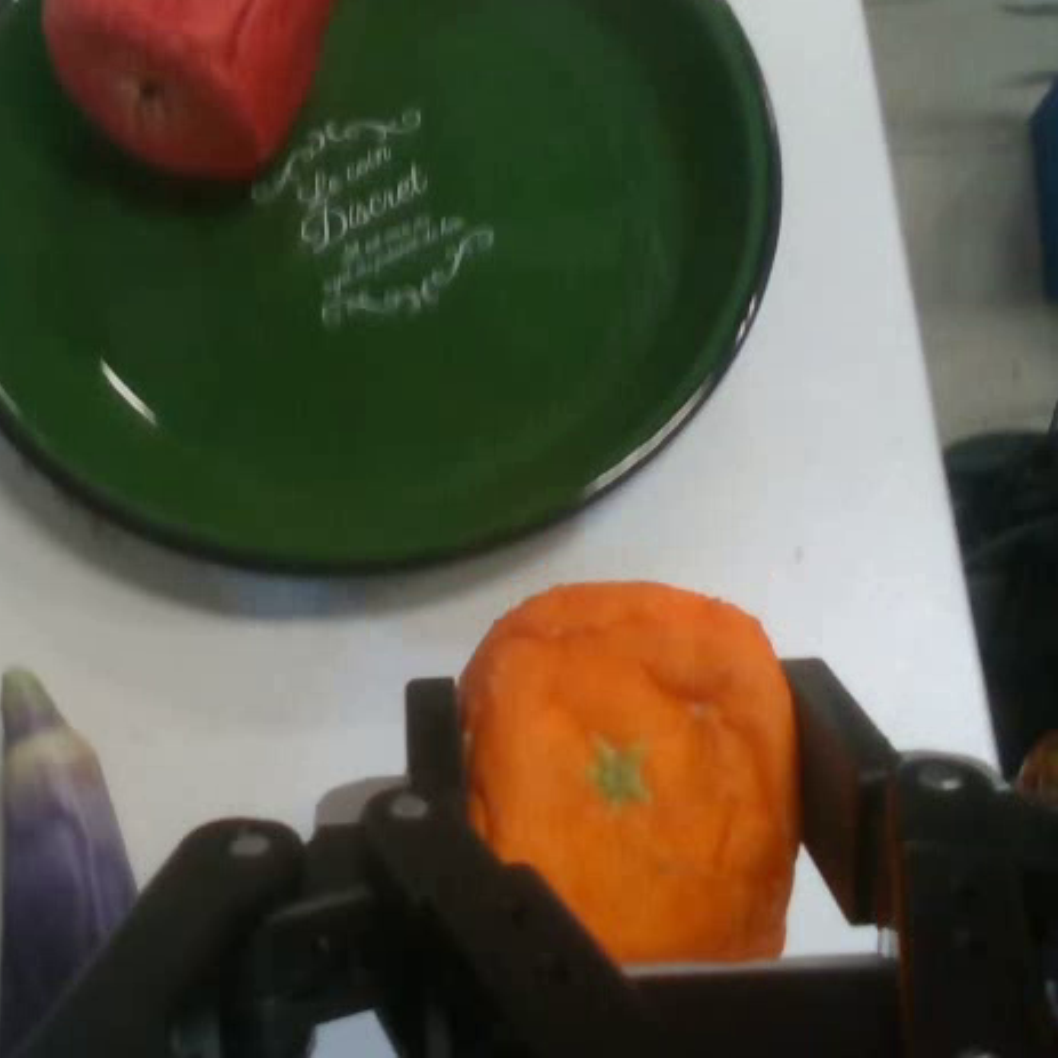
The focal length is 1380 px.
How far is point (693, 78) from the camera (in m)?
0.383
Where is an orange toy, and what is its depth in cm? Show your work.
Position in the image: (627, 709)
Opposite edges: (469, 777), (796, 767)
Span in pixels = sqrt((796 - 469)**2 + (777 - 767)**2) = 327 px
Real span ~ 3.9 cm
Depth = focal length * real span / span in pixels = 1380 * 3.9 / 327 = 16.5 cm
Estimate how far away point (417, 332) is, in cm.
37.8
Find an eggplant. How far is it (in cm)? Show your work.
Position in the image: (69, 874)
Opposite edges: (5, 863), (129, 865)
Span in pixels = sqrt((129 - 5)**2 + (865 - 863)**2) = 124 px
Real span ~ 2.7 cm
Depth = focal length * real span / span in pixels = 1380 * 2.7 / 124 = 30.0 cm
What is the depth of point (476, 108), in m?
0.399
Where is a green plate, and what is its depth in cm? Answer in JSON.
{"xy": [382, 355], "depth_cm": 37.6}
